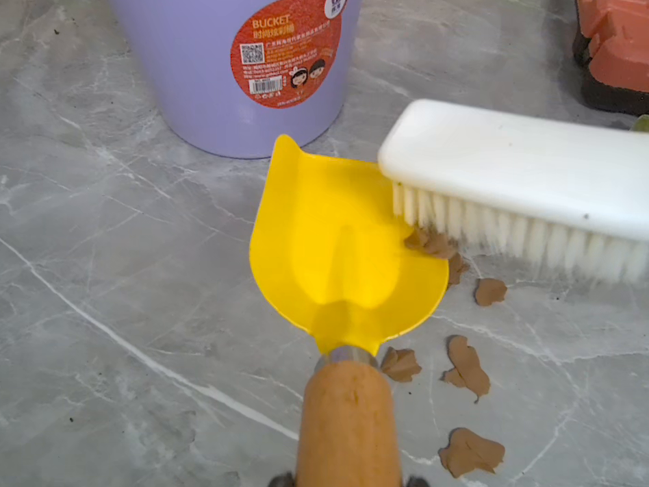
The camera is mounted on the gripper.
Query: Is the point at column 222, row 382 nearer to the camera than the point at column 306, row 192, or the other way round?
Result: the point at column 306, row 192
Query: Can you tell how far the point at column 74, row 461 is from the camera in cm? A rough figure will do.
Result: 25 cm
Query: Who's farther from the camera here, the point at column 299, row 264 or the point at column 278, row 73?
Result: the point at column 278, row 73
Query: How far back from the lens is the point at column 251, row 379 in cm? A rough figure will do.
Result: 28 cm
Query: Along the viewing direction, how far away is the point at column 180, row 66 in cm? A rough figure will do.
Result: 29 cm
